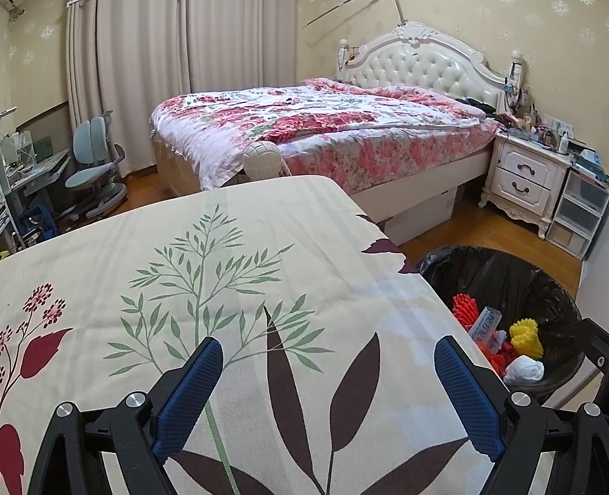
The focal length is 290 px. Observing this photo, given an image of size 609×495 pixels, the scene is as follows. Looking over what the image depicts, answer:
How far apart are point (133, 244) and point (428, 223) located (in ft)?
4.741

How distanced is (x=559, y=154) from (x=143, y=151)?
3461 mm

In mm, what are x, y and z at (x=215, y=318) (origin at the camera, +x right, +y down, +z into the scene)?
(-73, 57, 221)

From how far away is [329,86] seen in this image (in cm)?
225.9

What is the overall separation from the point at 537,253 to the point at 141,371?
187.2 cm

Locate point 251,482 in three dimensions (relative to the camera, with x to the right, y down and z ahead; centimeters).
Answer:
(-3.4, 13.0, 11.8)

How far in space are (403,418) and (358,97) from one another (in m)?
1.775

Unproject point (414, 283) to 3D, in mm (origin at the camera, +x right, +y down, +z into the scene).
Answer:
(103, 33, 253)

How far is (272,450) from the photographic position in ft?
0.444

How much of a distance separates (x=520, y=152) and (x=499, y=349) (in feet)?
5.410

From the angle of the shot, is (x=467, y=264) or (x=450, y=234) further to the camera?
(x=450, y=234)

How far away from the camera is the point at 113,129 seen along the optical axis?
2.133 m

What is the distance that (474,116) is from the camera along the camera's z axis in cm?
135.2

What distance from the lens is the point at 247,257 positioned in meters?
0.288

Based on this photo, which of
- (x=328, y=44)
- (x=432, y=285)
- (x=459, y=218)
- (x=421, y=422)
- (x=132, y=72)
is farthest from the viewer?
(x=328, y=44)

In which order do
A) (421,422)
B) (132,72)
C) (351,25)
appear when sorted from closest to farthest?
(421,422) < (132,72) < (351,25)

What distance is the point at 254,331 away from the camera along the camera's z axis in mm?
211

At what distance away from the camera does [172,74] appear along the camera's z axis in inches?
87.63

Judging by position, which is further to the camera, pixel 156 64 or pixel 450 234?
pixel 156 64

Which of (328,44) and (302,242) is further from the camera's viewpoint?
(328,44)

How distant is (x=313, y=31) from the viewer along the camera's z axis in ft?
9.053

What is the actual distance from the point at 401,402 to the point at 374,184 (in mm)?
896

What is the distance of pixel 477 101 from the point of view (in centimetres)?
159.3
